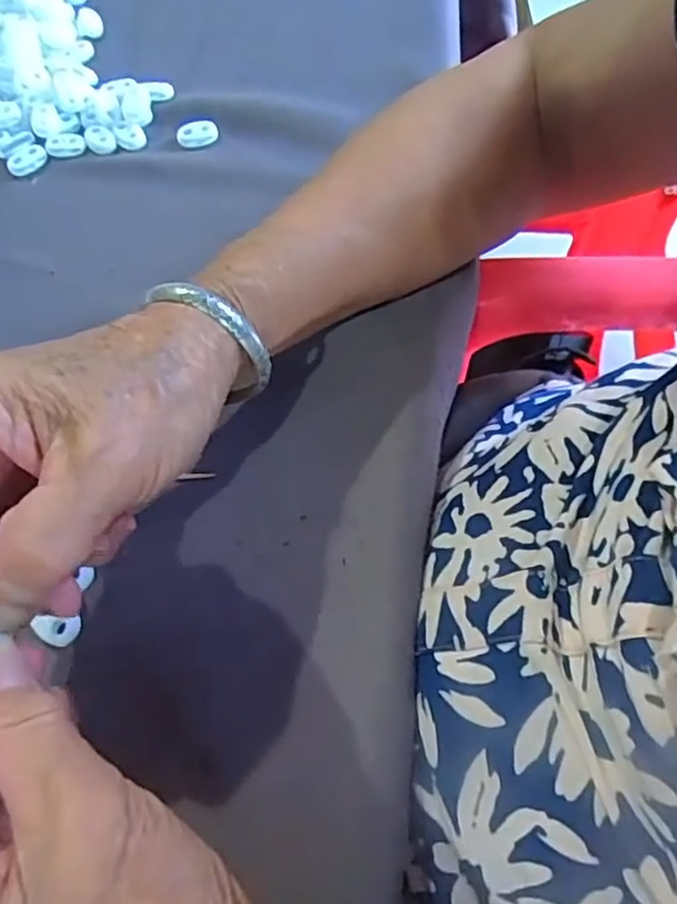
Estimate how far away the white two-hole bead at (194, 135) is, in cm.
37.1
